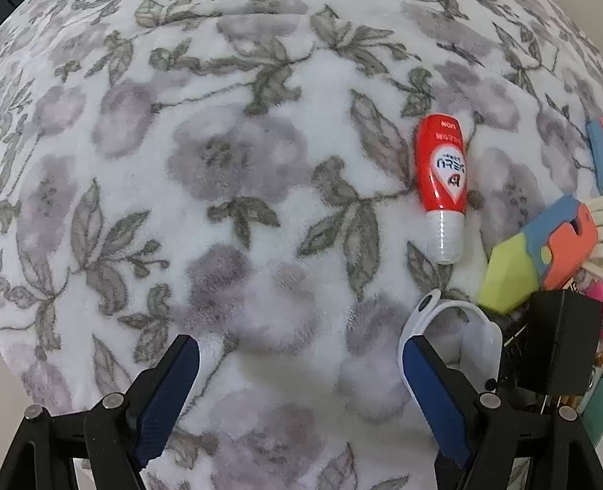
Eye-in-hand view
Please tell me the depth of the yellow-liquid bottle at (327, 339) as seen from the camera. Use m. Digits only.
not in this picture
Point to the red bottle.
(443, 185)
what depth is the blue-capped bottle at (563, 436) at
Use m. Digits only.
no blue-capped bottle in view
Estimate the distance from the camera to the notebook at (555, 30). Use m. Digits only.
no notebook in view
Can you tell how far the surface at (155, 268) is from the camera? Use m. Digits only.
0.139
Find the depth of the surface at (134, 363). Use m. Digits only.
0.132
